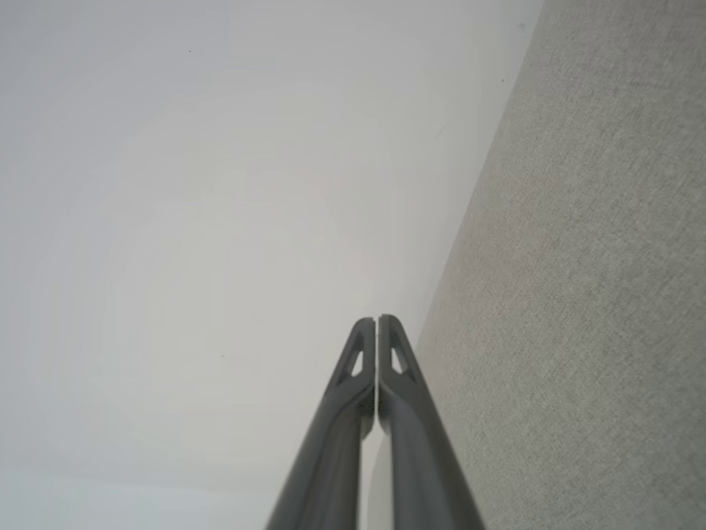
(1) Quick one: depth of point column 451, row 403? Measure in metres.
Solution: 0.326
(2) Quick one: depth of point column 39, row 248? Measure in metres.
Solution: 0.528
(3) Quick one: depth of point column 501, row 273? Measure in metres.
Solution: 0.277
